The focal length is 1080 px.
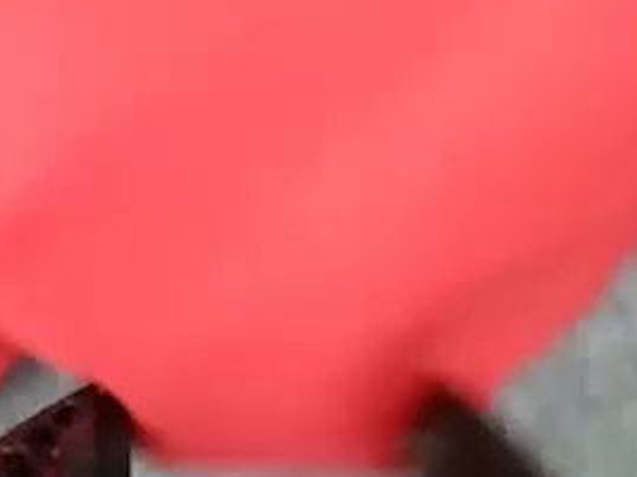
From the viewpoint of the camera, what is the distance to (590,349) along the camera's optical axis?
0.575ft

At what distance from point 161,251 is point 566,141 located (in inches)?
2.19

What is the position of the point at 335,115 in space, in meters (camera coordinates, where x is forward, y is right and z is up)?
(0.147, 0.002, 0.016)

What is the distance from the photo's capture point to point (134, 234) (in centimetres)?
15.0

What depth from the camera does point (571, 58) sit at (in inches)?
5.72

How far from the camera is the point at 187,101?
147 millimetres

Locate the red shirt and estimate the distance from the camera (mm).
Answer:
[170, 60], 145 mm

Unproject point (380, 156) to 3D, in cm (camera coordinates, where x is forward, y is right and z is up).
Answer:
(14.9, 0.8, 1.1)

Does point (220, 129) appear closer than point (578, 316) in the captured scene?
Yes

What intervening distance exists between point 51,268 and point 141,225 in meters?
0.015

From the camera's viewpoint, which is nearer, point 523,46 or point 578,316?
point 523,46

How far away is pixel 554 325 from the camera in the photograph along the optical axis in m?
0.168

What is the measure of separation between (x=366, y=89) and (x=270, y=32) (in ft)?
0.048

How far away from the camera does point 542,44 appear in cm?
14.5

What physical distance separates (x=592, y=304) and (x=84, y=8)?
87 mm

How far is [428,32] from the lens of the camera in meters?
0.145

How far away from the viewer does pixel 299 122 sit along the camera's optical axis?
14.8 centimetres
